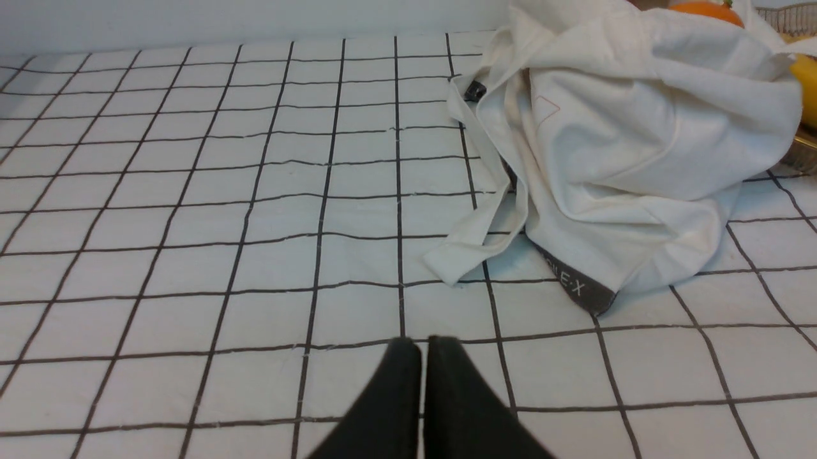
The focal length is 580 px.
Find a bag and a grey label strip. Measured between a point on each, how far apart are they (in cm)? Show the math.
Bag: at (639, 159), depth ≈ 30.9 cm
Grey label strip: at (574, 290), depth ≈ 29.8 cm
Gap across the image ≈ 7.9 cm
Depth gap = 30.9 − 29.8 = 1.1 cm
Total distance = √(gap across the image² + depth gap²) = √(7.9² + 1.1²) = 8.0 cm
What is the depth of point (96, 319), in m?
0.300
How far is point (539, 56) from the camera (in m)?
0.318
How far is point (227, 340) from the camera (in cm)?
28.8
